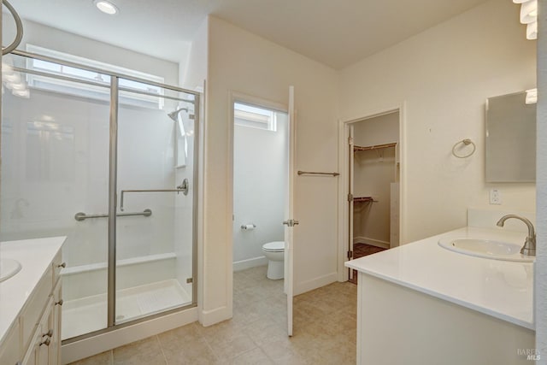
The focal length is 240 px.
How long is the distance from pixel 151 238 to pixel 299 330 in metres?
1.86

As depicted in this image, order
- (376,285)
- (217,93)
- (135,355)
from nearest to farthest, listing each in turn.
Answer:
(376,285), (135,355), (217,93)

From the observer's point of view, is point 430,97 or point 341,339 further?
point 430,97

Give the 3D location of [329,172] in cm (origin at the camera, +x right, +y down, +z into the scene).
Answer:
(69, -13, 300)

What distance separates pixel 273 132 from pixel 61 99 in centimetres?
245

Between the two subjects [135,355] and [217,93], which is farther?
[217,93]

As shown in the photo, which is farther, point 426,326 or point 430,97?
point 430,97

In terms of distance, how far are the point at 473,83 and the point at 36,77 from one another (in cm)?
365

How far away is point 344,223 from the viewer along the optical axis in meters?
3.06

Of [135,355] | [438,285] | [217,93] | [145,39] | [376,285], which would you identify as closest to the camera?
[438,285]

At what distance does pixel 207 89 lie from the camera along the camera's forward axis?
2113 millimetres

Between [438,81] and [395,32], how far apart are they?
2.09ft

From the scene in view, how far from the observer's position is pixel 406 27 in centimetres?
228

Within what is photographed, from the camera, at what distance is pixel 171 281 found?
2.63 metres

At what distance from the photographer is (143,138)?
2654mm

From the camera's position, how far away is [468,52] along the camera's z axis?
2.05 meters

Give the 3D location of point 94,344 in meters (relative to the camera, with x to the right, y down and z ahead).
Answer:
(-1.29, 1.17, 1.75)

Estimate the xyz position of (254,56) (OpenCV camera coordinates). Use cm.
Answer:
(-19, -123, 239)

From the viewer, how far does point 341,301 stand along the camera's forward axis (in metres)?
2.54

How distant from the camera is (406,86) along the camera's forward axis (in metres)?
2.46

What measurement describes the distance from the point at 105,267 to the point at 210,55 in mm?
2140

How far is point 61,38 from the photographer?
2.43 metres

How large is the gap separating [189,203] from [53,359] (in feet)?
4.58
